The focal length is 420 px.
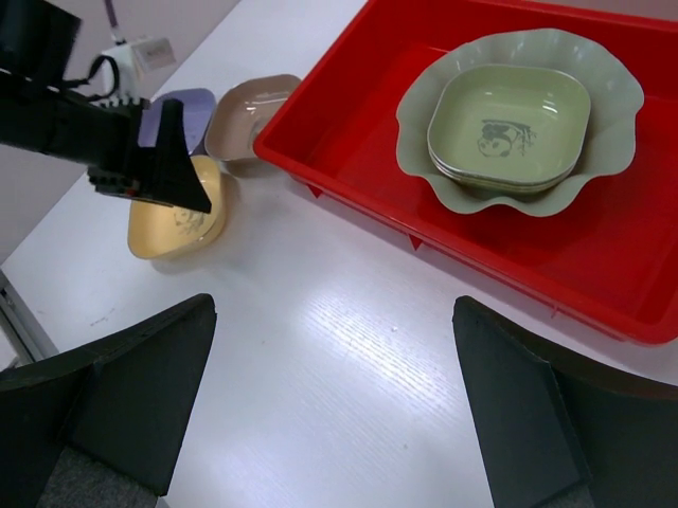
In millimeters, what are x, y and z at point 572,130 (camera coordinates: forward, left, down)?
(396, -216, -116)

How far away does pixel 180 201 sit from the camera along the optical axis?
0.424 metres

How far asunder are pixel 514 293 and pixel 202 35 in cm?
70.1

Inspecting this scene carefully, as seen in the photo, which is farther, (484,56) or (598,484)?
(484,56)

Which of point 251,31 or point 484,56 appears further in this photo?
point 251,31

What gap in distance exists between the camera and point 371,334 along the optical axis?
0.421 metres

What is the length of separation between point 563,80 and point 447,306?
0.254m

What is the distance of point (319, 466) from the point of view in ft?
1.259

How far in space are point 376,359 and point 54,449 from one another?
0.355m

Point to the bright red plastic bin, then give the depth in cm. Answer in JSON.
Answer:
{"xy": [350, 138], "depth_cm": 53.8}

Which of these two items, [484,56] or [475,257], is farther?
[484,56]

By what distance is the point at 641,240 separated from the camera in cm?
37.5

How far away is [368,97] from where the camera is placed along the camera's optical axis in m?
0.557

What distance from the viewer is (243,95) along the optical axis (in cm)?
61.1

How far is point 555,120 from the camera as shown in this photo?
0.417 m

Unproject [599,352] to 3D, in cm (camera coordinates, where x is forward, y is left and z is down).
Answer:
(35.1, -21.4, 8.7)

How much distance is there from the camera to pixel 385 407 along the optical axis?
387 millimetres

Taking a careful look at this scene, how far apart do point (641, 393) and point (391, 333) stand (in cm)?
35.7
